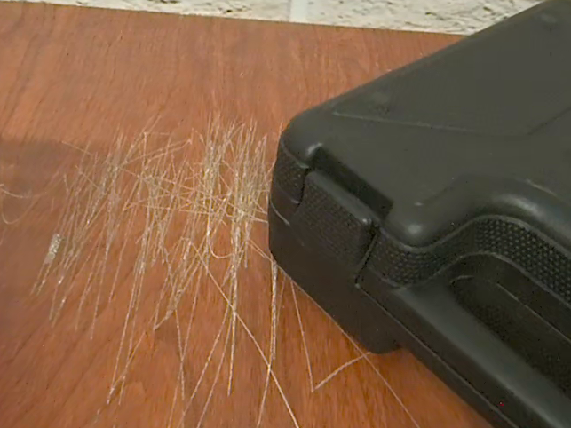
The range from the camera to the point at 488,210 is 7.2 inches.
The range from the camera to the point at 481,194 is 7.2 inches.
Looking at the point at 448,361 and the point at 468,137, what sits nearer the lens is the point at 448,361.
